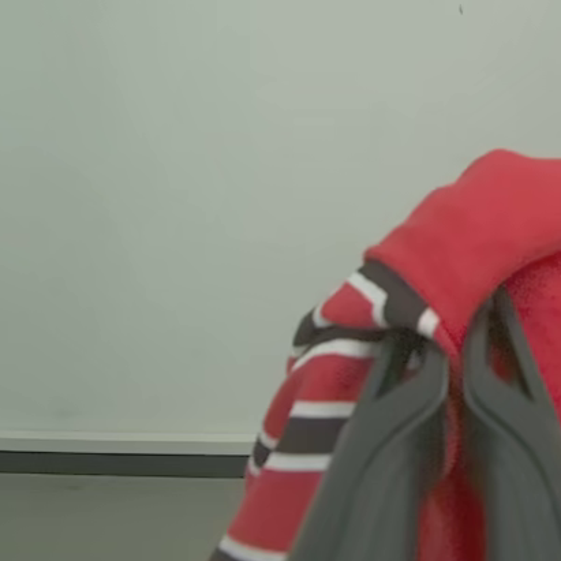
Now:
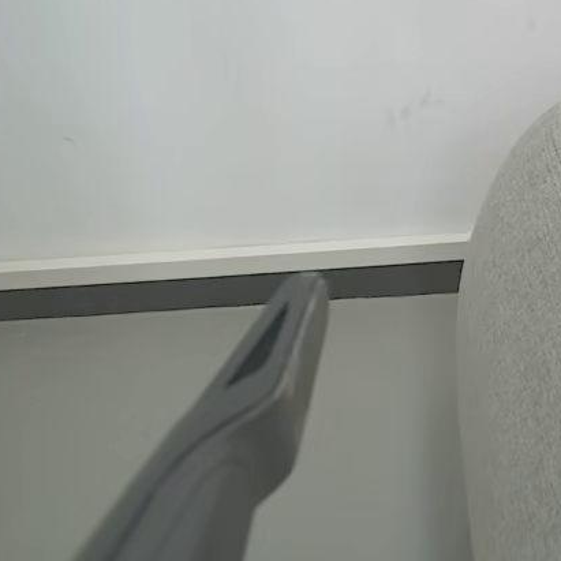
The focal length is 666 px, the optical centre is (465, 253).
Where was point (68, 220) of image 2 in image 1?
[204, 425]
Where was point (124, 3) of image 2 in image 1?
[269, 292]
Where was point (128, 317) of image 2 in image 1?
[231, 500]
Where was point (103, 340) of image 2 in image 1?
[211, 517]
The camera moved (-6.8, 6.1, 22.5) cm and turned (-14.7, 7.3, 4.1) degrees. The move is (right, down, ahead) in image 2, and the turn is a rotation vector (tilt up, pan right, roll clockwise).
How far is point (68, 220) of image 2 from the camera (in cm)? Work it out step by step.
Same point in image 1: (204, 425)
Lens distortion: small
Without the rotation = (204, 425) rotated by (14.7, -7.3, -4.1) degrees = (120, 277)
Parallax in y = 277 - 220 = 57 px
Pixels from centre = 277 - 253 = 24 px
Depth = (focal length · move down - pixels from centre · move ahead) / parallax = (666 · 6.1 - 24 · 22.5) / 57 = (4062.6 - 540) / 57 = 3522.6 / 57 = 61.8 cm
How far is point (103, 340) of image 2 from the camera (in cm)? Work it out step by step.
Same point in image 1: (211, 517)
Lens distortion: small
Without the rotation = (211, 517) rotated by (14.7, -7.3, -4.1) degrees = (144, 363)
Parallax in x = 144 - 103 = 41 px
Pixels from centre = 144 - 465 = -321 px
Depth = (focal length · move right - pixels from centre · move ahead) / parallax = (666 · (-6.8) - (-321) · 22.5) / 41 = (-4528.8 - (-7222.5)) / 41 = 2693.7 / 41 = 65.7 cm
